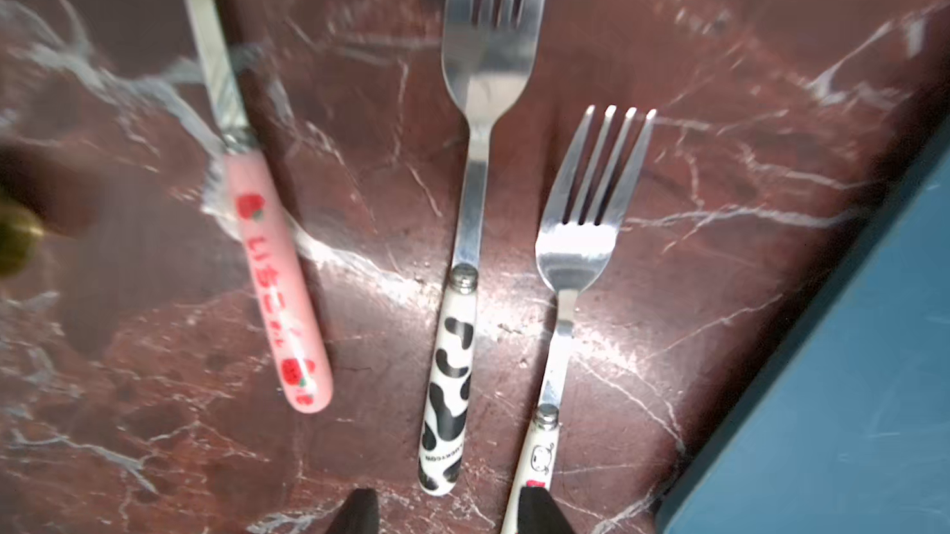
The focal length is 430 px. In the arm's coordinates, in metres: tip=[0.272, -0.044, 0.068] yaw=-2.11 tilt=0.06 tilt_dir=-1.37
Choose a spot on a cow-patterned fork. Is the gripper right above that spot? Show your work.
Cow-patterned fork: pixel (471, 198)
Where the gripper would land: (441, 370)
Gap right in the picture ~ 0.009 m
Gap up in the picture ~ 0.050 m
Picture right, in the arm's axes = (cos(yaw), sin(yaw)) = (cos(-2.11), sin(-2.11)) = (-0.513, -0.858)
Picture up, in the arm's axes = (-sin(yaw), cos(yaw)) = (0.858, -0.513)
Move = gap right * picture right + gap up * picture up = 0.009 * (-0.513, -0.858) + 0.050 * (0.858, -0.513) = (0.038, -0.033) m
New position = tip + move = (0.272, -0.044) + (0.038, -0.033) = (0.310, -0.077) m
Length of the move = sqrt(0.038**2 + (-0.033)**2) = 0.050 m
Lined up (within 0.02 m)? 0.050 >= 0.02, so no
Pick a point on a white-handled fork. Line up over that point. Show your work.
White-handled fork: pixel (566, 303)
Where the gripper would land: (441, 370)
Gap right in the picture ~ 0.039 m
Gap up in the picture ~ 0.018 m
Picture right, in the arm's axes = (cos(yaw), sin(yaw)) = (cos(-2.11), sin(-2.11)) = (-0.513, -0.858)
Picture up, in the arm's axes = (-sin(yaw), cos(yaw)) = (0.858, -0.513)
Move = gap right * picture right + gap up * picture up = 0.039 * (-0.513, -0.858) + 0.018 * (0.858, -0.513) = (-0.005, -0.043) m
New position = tip + move = (0.272, -0.044) + (-0.005, -0.043) = (0.267, -0.087) m
Length of the move = sqrt((-0.005)**2 + (-0.043)**2) = 0.043 m
Already lined up (within 0.02 m)? 0.043 >= 0.02, so no
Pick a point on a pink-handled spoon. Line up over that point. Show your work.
Pink-handled spoon: pixel (275, 290)
Where the gripper would land: (441, 370)
Gap right in the picture ~ -0.047 m
Gap up in the picture ~ 0.028 m
Picture right, in the arm's axes = (cos(yaw), sin(yaw)) = (cos(-2.11), sin(-2.11)) = (-0.513, -0.858)
Picture up, in the arm's axes = (-sin(yaw), cos(yaw)) = (0.858, -0.513)
Move = gap right * picture right + gap up * picture up = -0.047 * (-0.513, -0.858) + 0.028 * (0.858, -0.513) = (0.048, 0.026) m
New position = tip + move = (0.272, -0.044) + (0.048, 0.026) = (0.320, -0.018) m
Length of the move = sqrt(0.048**2 + 0.026**2) = 0.055 m
Already lined up (within 0.02 m)? 0.055 >= 0.02, so no
